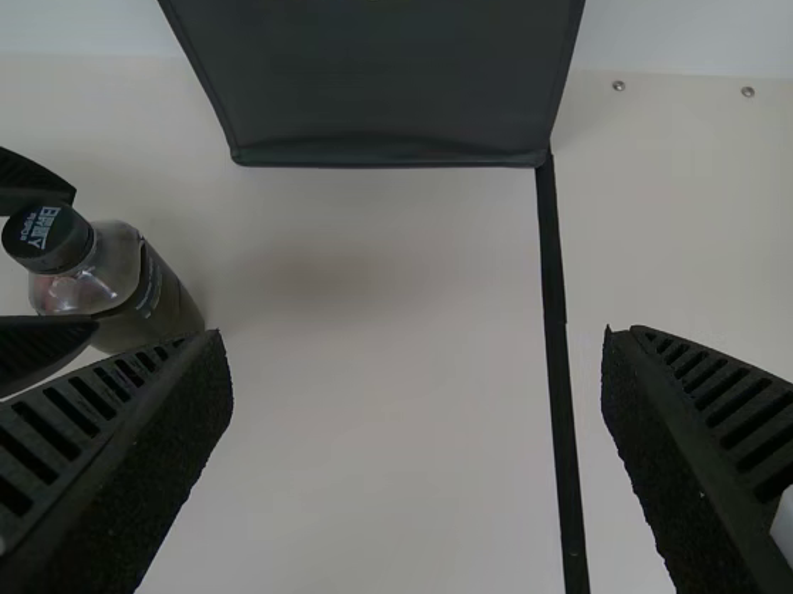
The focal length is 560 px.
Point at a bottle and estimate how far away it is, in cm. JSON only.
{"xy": [100, 272], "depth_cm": 32.4}
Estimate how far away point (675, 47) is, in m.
0.566
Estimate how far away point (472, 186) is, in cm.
52.3
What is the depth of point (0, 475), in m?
0.069
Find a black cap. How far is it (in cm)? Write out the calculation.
Position in the image: (49, 238)
Edges: (25, 265), (71, 208)
Span in pixels = √((71 − 25)² + (265 − 208)²) = 73 px
Real span ≈ 3.8 cm
Depth = focal length × real span ÷ span in pixels = 560 × 3.8 ÷ 73 = 29.2 cm
